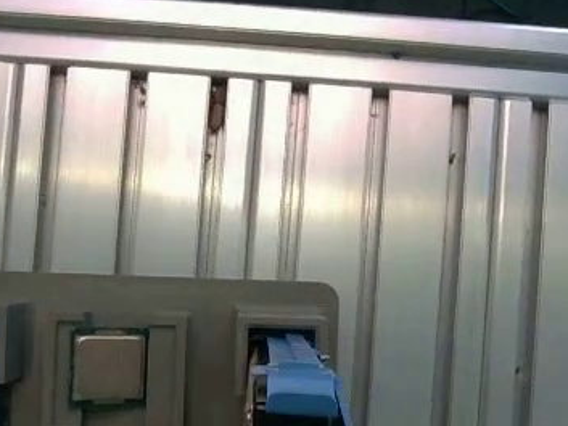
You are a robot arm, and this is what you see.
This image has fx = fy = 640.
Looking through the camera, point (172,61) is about 13in away.
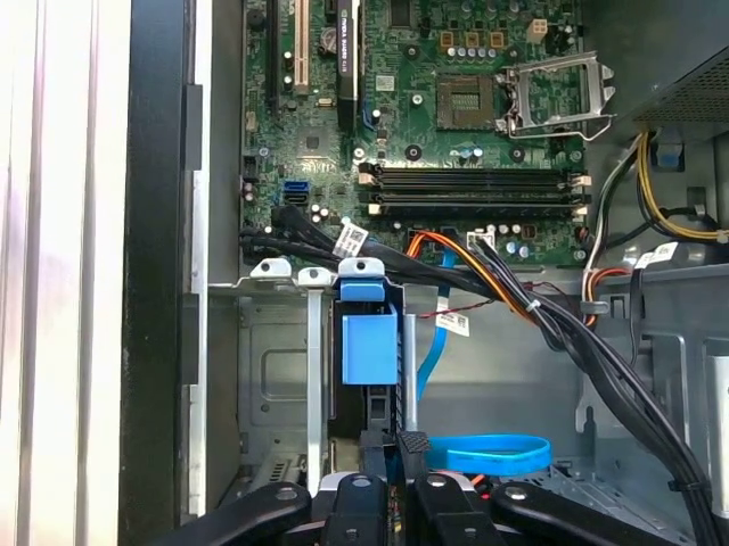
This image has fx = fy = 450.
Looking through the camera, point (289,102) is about 13in away.
